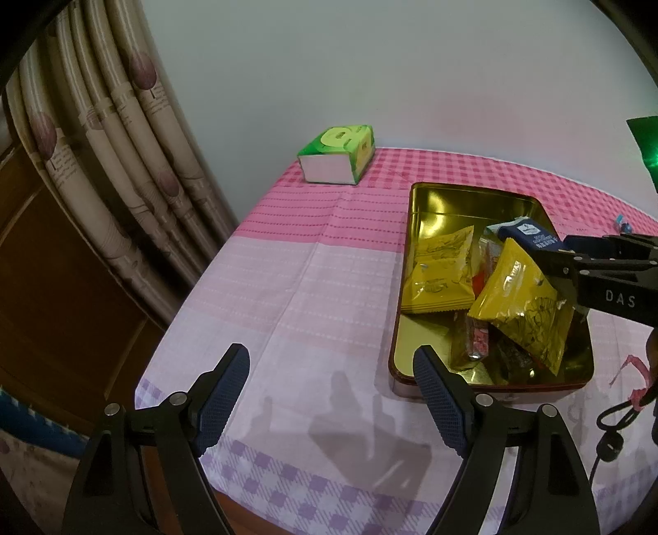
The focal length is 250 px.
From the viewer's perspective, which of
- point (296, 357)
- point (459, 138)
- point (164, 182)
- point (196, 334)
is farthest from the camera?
point (164, 182)

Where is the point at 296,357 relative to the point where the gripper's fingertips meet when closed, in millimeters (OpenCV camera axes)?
(-30, 40, 94)

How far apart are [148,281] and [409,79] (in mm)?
796

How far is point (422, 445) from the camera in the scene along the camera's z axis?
0.502 feet

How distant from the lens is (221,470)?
0.526ft

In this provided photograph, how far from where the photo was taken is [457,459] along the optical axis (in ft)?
0.449

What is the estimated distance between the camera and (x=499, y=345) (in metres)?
0.181

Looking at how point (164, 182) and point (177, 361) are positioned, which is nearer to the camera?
point (177, 361)

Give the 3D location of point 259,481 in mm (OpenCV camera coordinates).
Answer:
(-58, 169, 152)

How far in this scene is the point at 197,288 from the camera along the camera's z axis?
31.1 cm

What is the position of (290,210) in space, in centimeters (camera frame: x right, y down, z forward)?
(-6.1, -10.3, 37.9)

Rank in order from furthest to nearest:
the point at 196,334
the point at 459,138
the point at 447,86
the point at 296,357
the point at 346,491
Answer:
1. the point at 459,138
2. the point at 447,86
3. the point at 196,334
4. the point at 296,357
5. the point at 346,491

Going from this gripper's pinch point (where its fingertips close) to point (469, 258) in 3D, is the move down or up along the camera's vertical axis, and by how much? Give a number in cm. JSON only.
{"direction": "up", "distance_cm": 5.2}

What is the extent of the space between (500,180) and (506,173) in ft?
0.129

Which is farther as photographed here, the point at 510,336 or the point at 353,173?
the point at 353,173

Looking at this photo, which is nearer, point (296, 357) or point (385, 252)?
point (296, 357)

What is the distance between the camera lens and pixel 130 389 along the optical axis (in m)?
0.656

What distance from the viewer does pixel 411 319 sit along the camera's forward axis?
0.224 meters

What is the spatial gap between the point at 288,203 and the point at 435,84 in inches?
13.84

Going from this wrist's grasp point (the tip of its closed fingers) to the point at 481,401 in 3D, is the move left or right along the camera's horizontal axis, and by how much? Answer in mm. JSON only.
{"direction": "right", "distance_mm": 51}

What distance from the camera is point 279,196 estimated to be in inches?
16.17

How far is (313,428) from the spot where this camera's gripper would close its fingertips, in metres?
0.102

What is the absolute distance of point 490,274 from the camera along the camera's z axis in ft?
0.571

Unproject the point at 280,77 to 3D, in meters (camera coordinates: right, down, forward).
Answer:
(-0.104, -0.425, 0.407)

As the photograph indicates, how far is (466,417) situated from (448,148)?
1.672ft

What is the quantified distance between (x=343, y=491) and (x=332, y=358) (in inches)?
4.68

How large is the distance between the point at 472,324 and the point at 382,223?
18.3cm
